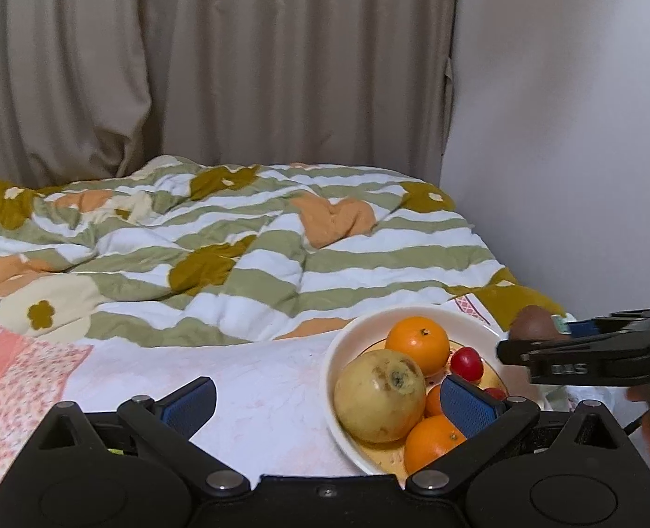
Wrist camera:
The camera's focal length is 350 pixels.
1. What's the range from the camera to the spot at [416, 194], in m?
1.062 metres
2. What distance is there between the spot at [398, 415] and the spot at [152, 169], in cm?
118.6 centimetres
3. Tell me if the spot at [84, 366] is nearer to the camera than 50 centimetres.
yes
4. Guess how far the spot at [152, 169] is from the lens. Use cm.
110.0 centimetres
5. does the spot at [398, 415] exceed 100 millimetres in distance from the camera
yes
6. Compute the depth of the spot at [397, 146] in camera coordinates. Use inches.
55.3 inches
